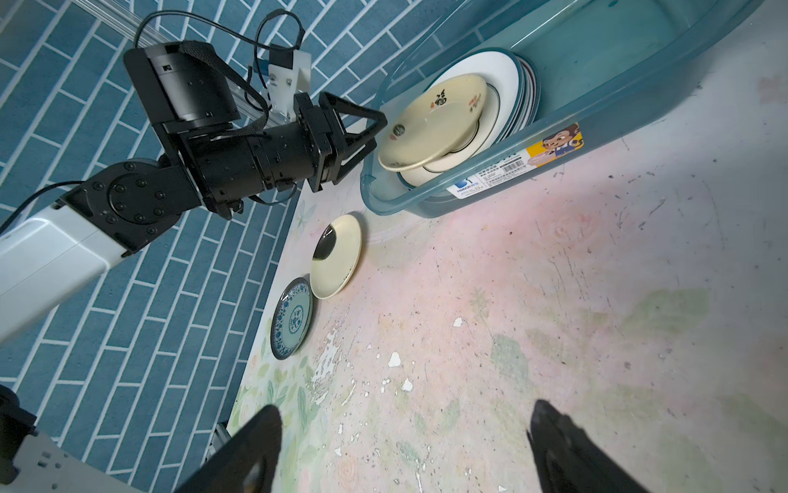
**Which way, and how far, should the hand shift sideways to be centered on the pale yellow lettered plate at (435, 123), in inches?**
1.8 right

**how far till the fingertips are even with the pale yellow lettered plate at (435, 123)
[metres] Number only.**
0.322

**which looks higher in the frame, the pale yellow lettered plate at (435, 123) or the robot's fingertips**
the pale yellow lettered plate at (435, 123)

